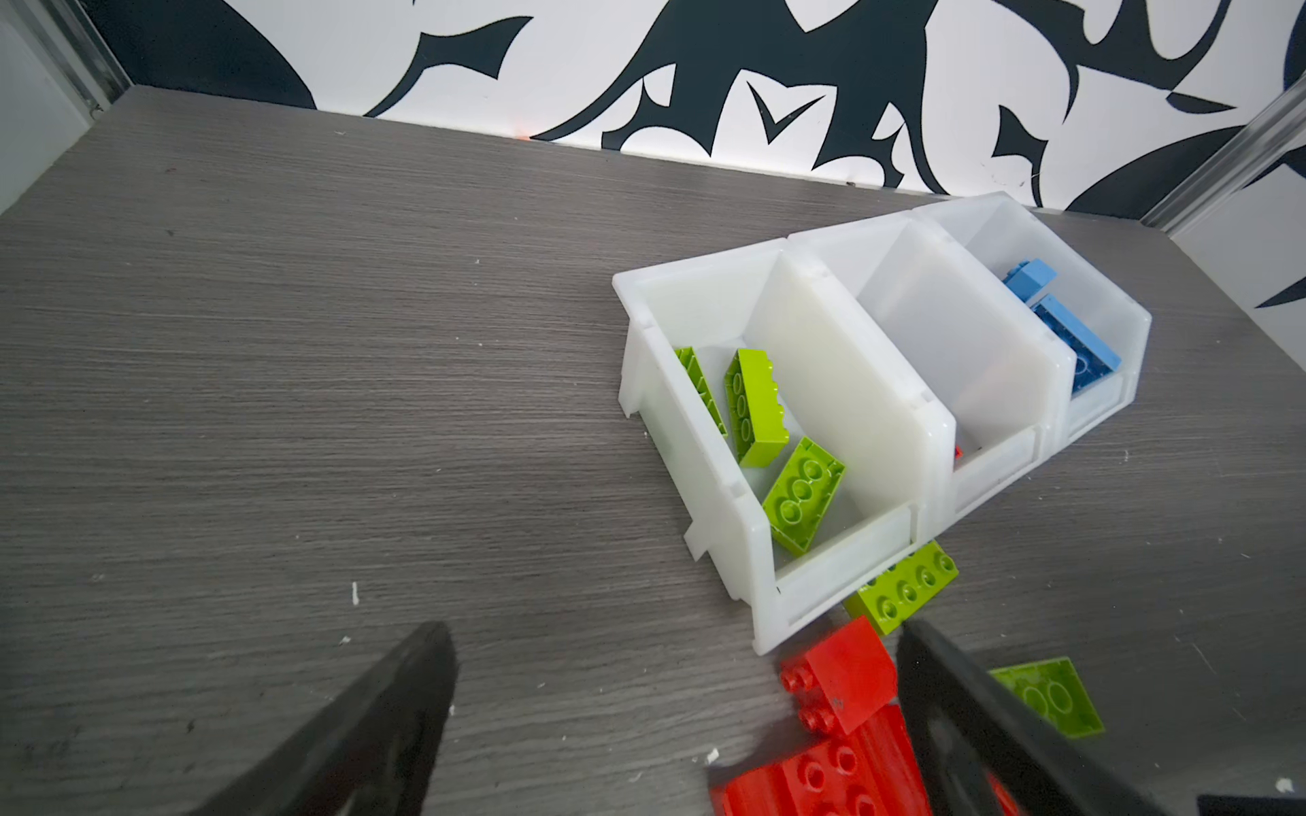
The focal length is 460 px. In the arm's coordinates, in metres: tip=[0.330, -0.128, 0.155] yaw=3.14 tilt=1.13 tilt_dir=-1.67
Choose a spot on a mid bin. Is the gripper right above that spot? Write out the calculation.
Mid bin: at (975, 368)
Spot straight below the gripper: (603, 715)
Gap right in the image: about 0.241 m
Gap up in the image: about 0.186 m
Image right, in the arm's axes = (cos(yaw), sin(yaw)) = (cos(3.14), sin(3.14)) = (-1.000, 0.002)
Image up, in the arm's axes = (-sin(yaw), cos(yaw)) = (-0.002, -1.000)
Move = gap right * image right + gap up * image up = 0.241 * (-1.000, 0.002) + 0.186 * (-0.002, -1.000) = (-0.241, -0.186) m
Target = tip + move = (0.330, -0.128) + (-0.241, -0.186) = (0.089, -0.314) m
Length of the move = sqrt((-0.241)^2 + (-0.186)^2) = 0.304 m
Lined up (within 0.02 m)? 0.304 >= 0.02, so no
